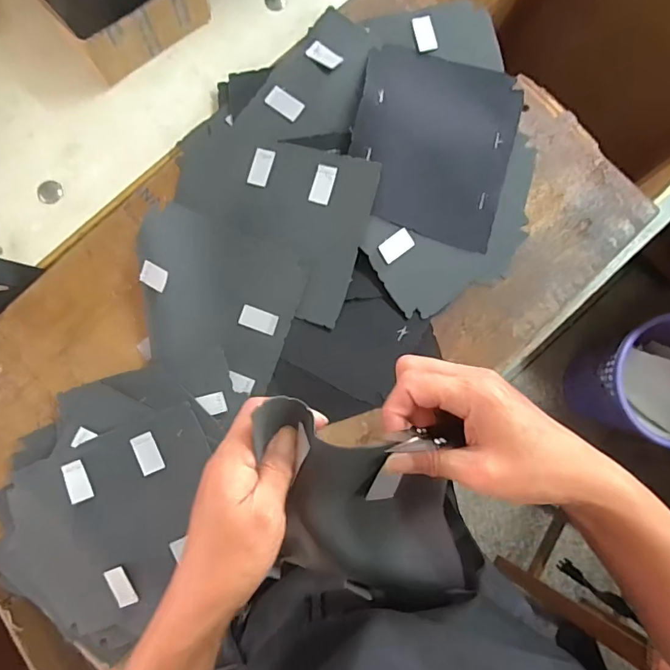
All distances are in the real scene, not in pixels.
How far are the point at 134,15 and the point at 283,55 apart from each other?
148mm

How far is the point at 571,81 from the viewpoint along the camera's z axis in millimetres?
1113

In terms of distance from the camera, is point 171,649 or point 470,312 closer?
point 171,649

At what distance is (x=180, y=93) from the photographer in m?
0.523

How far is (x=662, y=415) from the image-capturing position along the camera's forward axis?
41.84 inches

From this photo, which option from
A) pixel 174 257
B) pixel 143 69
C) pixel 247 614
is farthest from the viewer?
pixel 143 69

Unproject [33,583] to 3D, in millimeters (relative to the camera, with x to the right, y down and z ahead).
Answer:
(-296, 244, 433)

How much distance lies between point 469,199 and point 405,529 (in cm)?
35.3

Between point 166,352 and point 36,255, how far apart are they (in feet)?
0.601

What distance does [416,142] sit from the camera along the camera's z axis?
50.9 centimetres

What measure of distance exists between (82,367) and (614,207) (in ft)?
1.918

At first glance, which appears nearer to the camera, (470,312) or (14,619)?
(470,312)

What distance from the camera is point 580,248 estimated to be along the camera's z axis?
0.523 metres

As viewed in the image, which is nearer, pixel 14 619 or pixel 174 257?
pixel 174 257

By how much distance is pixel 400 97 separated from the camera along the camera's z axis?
514mm

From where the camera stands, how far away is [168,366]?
448 millimetres

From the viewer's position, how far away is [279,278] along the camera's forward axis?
1.571 feet

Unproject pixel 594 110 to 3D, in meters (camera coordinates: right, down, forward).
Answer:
(0.577, -0.496, 1.116)

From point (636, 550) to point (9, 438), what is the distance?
1.747 ft

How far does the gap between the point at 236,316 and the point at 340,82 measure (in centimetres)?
26.3

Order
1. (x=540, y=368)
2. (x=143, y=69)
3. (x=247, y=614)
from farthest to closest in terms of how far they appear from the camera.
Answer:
(x=540, y=368)
(x=143, y=69)
(x=247, y=614)

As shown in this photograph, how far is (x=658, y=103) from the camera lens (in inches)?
39.25

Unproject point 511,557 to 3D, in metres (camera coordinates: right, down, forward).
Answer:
(0.465, 0.590, 1.212)
